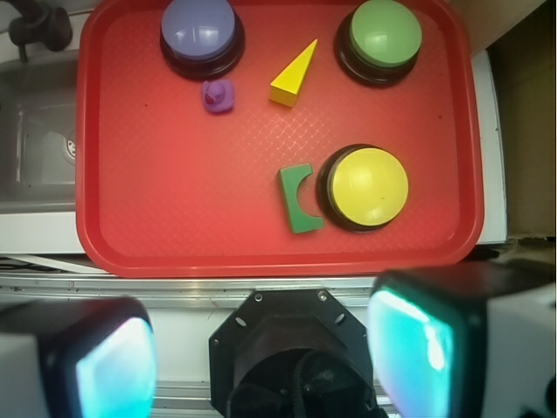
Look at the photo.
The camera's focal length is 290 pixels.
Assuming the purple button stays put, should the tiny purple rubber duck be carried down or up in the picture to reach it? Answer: Up.
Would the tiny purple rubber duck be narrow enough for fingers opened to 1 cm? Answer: No.
